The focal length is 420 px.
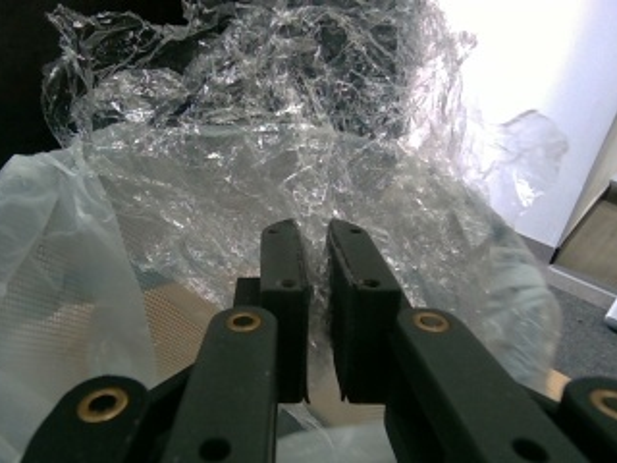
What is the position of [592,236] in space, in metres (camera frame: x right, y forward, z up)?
(1.193, 1.857, -0.020)

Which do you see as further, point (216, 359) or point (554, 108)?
point (554, 108)

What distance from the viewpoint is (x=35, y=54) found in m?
0.951

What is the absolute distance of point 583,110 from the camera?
1405 mm

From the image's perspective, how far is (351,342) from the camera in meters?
0.079

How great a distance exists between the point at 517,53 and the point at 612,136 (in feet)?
1.407

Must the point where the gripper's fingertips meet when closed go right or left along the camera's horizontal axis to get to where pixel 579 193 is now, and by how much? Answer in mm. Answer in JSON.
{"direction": "right", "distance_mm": 939}

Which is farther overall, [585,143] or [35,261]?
[585,143]

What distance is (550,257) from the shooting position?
5.461 ft

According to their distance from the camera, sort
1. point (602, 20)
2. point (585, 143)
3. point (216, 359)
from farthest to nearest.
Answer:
1. point (585, 143)
2. point (602, 20)
3. point (216, 359)

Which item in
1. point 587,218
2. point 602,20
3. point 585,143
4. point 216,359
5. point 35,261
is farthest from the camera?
point 587,218

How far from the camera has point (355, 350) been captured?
8.0 cm

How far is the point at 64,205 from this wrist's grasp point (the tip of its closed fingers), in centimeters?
16.0

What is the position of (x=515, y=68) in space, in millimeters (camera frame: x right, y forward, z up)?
(686, 1445, 543)

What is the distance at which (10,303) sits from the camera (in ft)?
0.595

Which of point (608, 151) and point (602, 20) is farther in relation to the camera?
point (608, 151)

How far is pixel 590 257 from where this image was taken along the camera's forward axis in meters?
1.725

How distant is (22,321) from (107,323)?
0.059 m

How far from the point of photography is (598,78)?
4.409ft

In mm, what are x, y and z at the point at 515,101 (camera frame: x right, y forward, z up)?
(706, 1490, 446)

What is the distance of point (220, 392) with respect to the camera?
5.5 centimetres

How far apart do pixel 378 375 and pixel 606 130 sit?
1.647 metres

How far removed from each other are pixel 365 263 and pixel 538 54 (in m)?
1.600

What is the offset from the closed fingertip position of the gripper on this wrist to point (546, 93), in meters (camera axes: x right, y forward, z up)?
(0.778, 1.321, 0.459)

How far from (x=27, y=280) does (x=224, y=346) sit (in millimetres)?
180

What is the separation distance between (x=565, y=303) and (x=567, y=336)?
0.165 meters

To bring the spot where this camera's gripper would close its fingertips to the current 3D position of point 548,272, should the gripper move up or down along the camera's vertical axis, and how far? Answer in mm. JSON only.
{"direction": "down", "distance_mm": 148}
